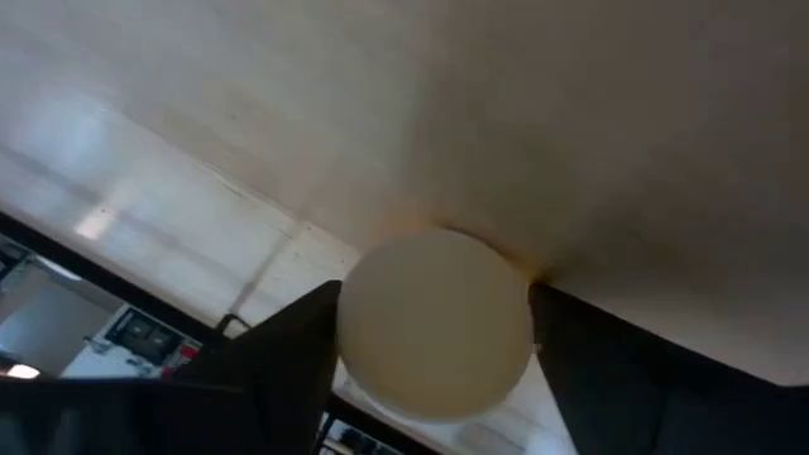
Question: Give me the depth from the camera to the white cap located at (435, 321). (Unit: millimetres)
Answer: 91 millimetres

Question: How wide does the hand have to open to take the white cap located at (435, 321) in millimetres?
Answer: 44 millimetres

